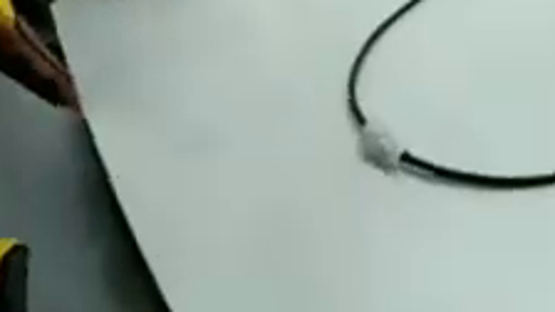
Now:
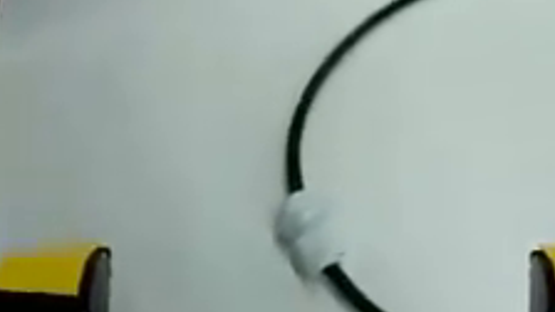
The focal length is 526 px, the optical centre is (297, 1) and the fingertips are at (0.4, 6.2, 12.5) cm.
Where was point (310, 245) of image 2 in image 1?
[388, 144]
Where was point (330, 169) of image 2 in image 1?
[380, 112]
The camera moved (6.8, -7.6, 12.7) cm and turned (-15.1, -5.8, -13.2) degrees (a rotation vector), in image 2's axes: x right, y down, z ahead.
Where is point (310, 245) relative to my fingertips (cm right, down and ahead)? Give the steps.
Match in image 1: (388, 144)
Lens distortion: large, but it has little effect on this depth
Without the rotation = (388, 144) rotated by (15.1, 5.8, 13.2) degrees = (420, 27)
Disparity in y = 27 − 245 = -218 px
Pixels from centre = 27 − 1 = 26 px
Depth = (focal length × move down − pixels from centre × move ahead) ÷ disparity = (526 × (-7.6) − 26 × 12.7) ÷ (-218) = (-3997.6 − 330.2) ÷ (-218) = -4327.8 ÷ (-218) = 19.9 cm
Right of the camera ≈ 0.5 cm
Down from the camera ≈ 10.0 cm
From the fingertips = (right, down, depth) − fingertips = (0.5, 10.0, 19.9) − (0.4, 6.2, 12.5) = (0.1, 3.8, 7.4) cm
If I closed now, would that point be between the fingertips? no
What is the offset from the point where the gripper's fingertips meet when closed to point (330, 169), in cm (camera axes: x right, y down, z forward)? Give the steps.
Match in image 1: (380, 112)
Lens distortion: small
Without the rotation = (380, 112) rotated by (15.1, 5.8, 13.2) degrees = (421, -4)
Disparity in y = -4 − 169 = -173 px
Pixels from centre = -4 − 1 = -5 px
Depth = (focal length × move down − pixels from centre × move ahead) ÷ disparity = (526 × (-7.6) − (-5) × 12.7) ÷ (-173) = (-3997.6 − (-63.5)) ÷ (-173) = -3934.1 ÷ (-173) = 22.7 cm
Right of the camera ≈ 1.5 cm
Down from the camera ≈ 7.6 cm
From the fingertips = (right, down, depth) − fingertips = (1.5, 7.6, 22.7) − (0.4, 6.2, 12.5) = (1.1, 1.4, 10.2) cm
If I closed now, would that point be between the fingertips? no
